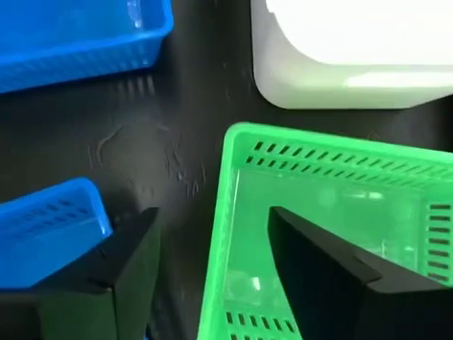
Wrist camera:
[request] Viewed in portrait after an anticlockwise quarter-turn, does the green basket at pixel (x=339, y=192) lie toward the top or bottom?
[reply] top
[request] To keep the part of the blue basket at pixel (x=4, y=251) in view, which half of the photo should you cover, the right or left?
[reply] right
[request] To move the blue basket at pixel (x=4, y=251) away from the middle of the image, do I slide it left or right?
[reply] left
